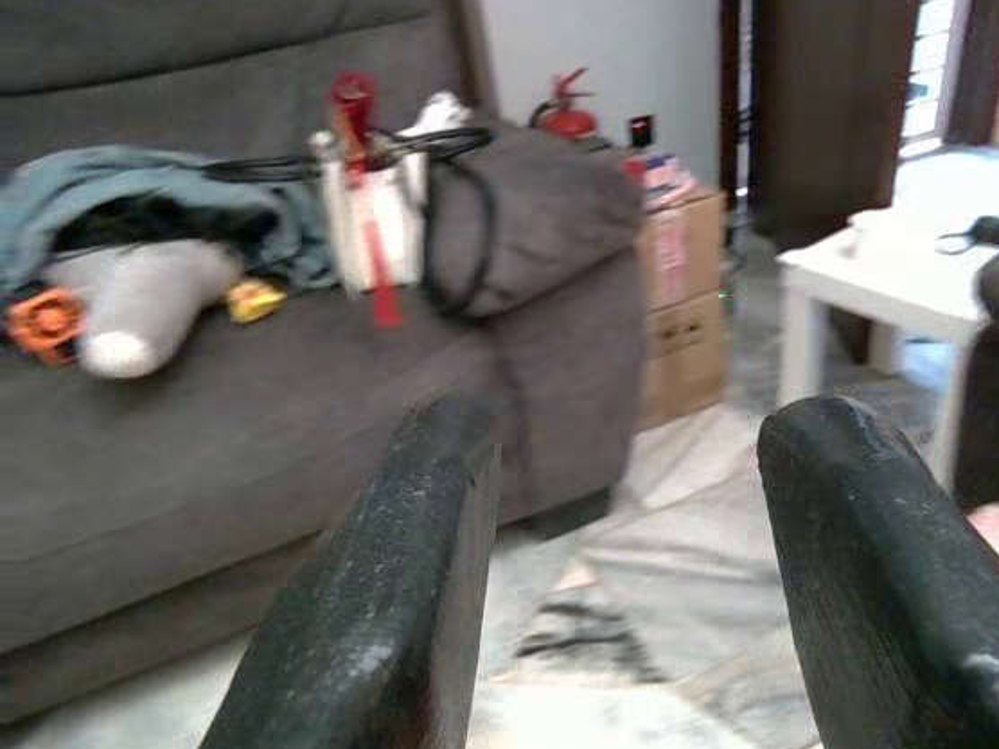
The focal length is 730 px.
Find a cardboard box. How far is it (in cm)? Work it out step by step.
Position in the image: (680, 241)
Edge pixels: (681, 205), (681, 302)
Size in pixels = 302 - 205 = 97 px
Actual size ≈ 16.5 cm
Distance from the camera = focal length × actual size / size in pixels = 730 × 16.5 / 97 = 124.2 cm
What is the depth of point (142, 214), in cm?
88.4
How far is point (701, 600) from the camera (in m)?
1.015
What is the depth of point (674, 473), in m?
1.242
